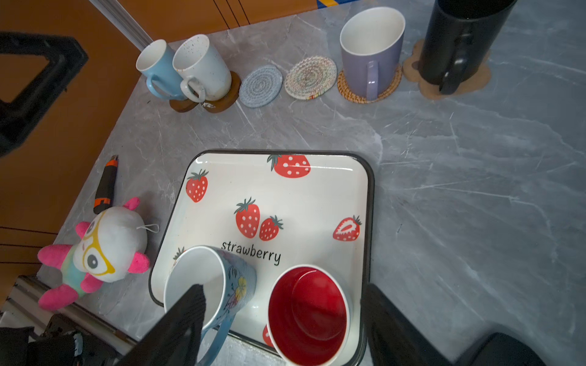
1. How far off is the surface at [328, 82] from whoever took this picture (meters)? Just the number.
0.394
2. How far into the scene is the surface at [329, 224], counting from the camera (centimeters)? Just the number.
30.3
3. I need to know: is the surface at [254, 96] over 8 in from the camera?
Yes
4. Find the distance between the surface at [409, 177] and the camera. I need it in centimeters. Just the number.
29.3
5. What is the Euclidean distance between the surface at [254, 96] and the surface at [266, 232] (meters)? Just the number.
0.278
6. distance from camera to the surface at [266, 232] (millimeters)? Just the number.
332
